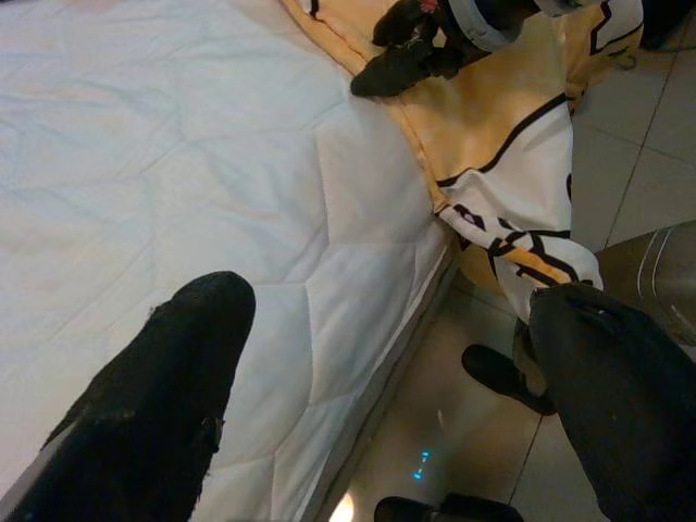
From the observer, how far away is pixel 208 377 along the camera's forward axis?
0.249 ft

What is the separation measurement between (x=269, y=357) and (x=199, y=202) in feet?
0.376

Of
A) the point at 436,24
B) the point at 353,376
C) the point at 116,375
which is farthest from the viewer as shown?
the point at 353,376

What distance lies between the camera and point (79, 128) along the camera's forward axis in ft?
1.077

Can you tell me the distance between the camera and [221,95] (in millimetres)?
336

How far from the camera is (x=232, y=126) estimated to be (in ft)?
1.066

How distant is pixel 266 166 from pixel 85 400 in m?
0.267

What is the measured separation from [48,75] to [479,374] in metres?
0.786

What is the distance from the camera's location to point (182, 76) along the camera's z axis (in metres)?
0.345

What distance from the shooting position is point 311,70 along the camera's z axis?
345 millimetres

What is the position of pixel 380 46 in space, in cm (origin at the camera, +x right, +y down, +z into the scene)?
(2.2, -16.4, 33.6)

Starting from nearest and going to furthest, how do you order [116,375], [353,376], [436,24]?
[116,375], [436,24], [353,376]

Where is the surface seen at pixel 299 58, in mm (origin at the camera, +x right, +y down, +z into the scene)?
(-40, -162, 350)

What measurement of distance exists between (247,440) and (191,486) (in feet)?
0.707

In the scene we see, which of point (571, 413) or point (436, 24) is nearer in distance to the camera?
point (571, 413)

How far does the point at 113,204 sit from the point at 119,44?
6.17 inches

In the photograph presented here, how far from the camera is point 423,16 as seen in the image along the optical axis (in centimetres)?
28.9

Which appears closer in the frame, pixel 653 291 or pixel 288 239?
pixel 288 239

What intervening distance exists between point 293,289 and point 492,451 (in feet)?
2.252

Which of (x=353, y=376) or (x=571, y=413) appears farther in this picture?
(x=353, y=376)

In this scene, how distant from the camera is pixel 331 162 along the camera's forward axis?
1.058ft

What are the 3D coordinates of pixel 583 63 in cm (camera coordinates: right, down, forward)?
(23.4, -20.0, 44.2)

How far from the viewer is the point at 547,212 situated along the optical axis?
0.323 meters
